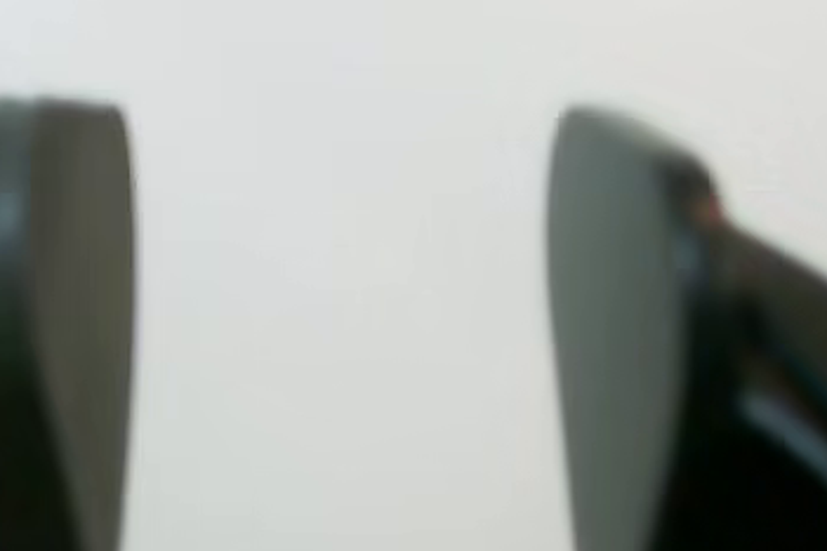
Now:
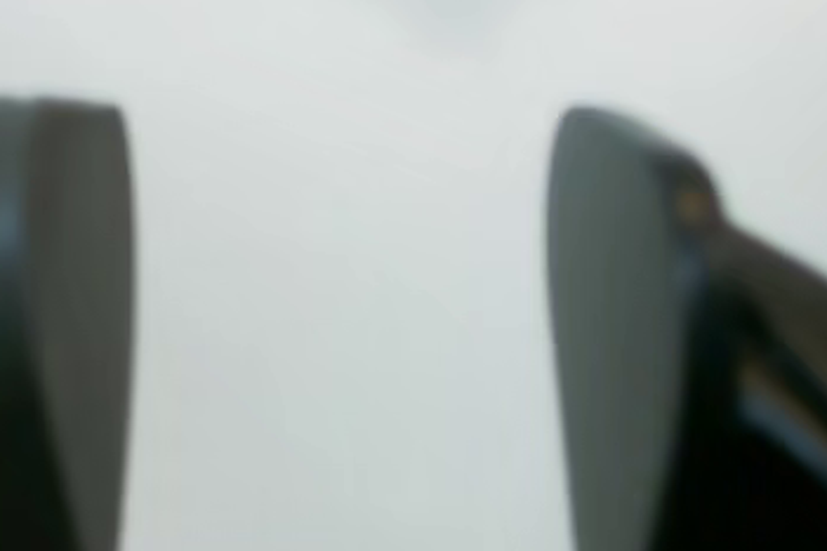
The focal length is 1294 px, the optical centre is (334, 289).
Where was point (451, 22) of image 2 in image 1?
out of view
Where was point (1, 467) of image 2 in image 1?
on the gripper
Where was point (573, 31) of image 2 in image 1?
out of view
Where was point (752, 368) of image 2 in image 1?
on the gripper
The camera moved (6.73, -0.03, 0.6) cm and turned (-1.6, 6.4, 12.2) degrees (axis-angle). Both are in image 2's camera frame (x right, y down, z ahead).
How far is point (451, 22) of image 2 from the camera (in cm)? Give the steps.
Match in image 1: out of view, so can't triangulate
Depth by eye: about 22.6 cm
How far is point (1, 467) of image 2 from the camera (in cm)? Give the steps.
Match in image 1: it moves with the camera, so can't triangulate
Depth by eye: about 8.5 cm
